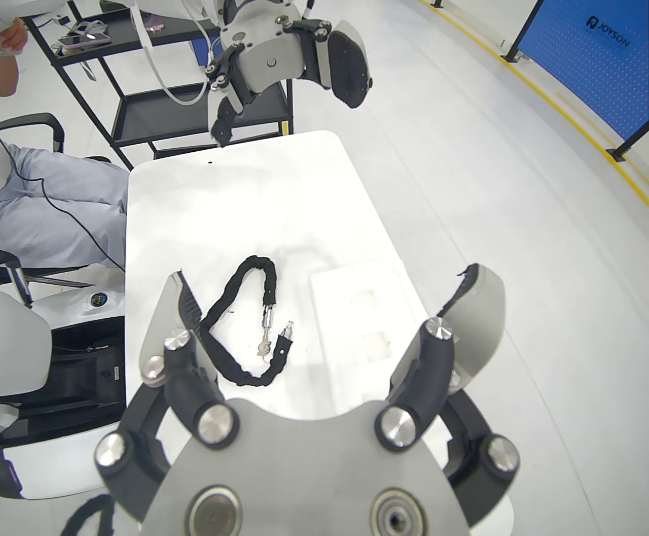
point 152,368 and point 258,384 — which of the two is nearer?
point 152,368

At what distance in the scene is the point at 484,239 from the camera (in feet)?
4.124

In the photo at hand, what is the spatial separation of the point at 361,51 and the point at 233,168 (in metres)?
0.553

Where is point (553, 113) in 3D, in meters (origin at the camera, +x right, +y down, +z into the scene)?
(2.015, -1.200, 1.801)

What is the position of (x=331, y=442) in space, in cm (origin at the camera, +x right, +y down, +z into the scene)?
(0.4, 4.2, 5.4)

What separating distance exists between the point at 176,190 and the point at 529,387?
152.1 cm

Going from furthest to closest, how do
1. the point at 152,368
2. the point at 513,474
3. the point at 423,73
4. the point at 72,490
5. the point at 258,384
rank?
the point at 423,73, the point at 72,490, the point at 258,384, the point at 152,368, the point at 513,474

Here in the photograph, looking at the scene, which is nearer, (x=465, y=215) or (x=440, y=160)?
(x=465, y=215)

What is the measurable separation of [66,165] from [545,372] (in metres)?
1.963

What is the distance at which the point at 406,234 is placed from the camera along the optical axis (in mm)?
1255

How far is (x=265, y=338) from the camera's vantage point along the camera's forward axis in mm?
472

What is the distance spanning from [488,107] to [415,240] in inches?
57.60

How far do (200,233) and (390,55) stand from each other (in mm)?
2446

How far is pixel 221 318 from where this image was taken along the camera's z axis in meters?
0.486

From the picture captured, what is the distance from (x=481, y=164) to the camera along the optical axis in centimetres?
149.3

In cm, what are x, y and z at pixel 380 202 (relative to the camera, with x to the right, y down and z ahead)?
(37.1, -31.0, 133.8)

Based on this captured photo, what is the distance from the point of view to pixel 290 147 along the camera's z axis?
0.687 meters

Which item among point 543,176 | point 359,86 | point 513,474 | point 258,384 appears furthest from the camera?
point 543,176

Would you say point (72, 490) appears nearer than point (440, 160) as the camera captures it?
Yes

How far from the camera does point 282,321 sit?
0.488 m

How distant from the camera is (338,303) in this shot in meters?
0.469

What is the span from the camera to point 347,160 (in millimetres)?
673

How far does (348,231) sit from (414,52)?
8.169 feet
